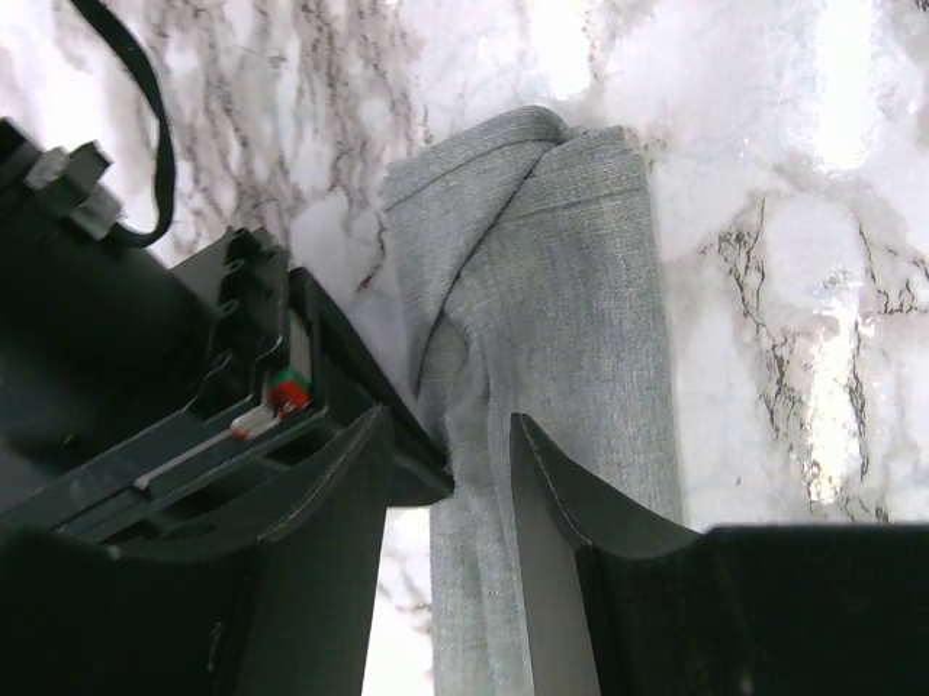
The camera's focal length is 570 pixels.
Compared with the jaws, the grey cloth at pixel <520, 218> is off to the right.
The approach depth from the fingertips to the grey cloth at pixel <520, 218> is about six centimetres.
